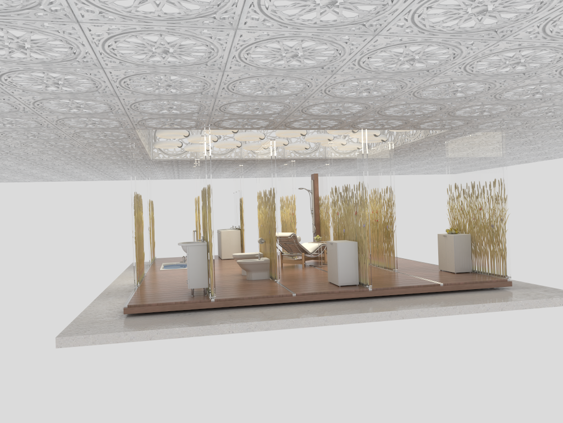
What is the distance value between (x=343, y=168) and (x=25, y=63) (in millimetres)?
5439

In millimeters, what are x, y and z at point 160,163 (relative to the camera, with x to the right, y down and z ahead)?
(-3524, -1389, 14239)

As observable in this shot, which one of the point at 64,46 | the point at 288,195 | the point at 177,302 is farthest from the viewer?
the point at 288,195

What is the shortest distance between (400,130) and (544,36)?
6.57 metres

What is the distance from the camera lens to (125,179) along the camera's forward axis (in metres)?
19.6

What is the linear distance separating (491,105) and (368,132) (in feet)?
12.9

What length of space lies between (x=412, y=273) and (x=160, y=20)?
281 inches

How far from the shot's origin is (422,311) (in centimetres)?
691

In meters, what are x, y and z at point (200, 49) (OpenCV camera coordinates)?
(-0.76, -1.51, 4.56)

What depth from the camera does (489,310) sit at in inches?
281

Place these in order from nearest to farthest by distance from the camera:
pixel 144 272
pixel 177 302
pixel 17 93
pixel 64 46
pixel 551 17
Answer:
pixel 551 17, pixel 64 46, pixel 17 93, pixel 177 302, pixel 144 272

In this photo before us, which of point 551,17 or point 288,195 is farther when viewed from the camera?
point 288,195

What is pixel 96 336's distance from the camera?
6031 millimetres

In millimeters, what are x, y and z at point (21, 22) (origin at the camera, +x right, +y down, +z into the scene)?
(-2006, -1455, 3756)

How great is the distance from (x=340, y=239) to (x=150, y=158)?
636 centimetres

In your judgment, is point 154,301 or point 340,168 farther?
point 340,168

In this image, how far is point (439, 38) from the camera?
444cm

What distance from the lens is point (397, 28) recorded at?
4160mm

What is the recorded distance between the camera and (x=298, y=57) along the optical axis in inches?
192

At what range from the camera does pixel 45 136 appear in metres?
8.90

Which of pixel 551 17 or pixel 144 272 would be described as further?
pixel 144 272

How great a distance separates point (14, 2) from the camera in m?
3.43

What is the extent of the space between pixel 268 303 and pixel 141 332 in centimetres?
201
